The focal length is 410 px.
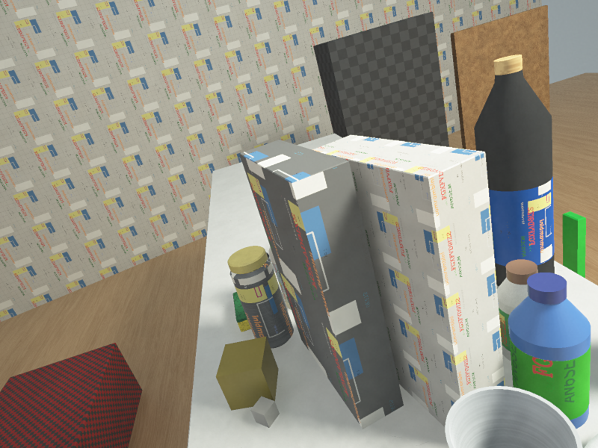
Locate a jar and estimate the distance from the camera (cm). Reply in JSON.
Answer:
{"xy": [260, 295], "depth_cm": 56.1}

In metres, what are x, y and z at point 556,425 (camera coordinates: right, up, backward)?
(0.196, -0.153, -0.309)

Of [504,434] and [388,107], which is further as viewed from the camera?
[388,107]

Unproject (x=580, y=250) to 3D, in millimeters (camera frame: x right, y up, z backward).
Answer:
(1029, -97, -1482)

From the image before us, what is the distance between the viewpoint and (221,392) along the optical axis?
551mm

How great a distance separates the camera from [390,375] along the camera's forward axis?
0.435 m

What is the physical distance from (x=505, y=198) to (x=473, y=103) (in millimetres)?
1787

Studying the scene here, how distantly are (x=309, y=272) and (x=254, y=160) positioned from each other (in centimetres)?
13.4

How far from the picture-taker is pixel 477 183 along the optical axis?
12.00 inches

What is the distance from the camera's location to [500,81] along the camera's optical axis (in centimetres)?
49.2

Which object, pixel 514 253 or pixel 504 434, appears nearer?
pixel 504 434

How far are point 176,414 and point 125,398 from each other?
235 millimetres

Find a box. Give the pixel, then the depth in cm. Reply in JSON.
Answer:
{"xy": [430, 263], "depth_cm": 32.2}

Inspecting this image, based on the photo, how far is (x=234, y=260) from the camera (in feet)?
1.849

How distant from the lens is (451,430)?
0.320 metres

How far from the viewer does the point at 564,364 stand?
0.352 m

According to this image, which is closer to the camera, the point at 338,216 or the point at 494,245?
the point at 338,216

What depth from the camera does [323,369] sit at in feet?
1.737

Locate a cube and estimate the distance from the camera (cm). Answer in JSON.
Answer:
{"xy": [264, 411], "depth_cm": 47.4}

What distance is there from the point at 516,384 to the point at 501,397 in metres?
0.082
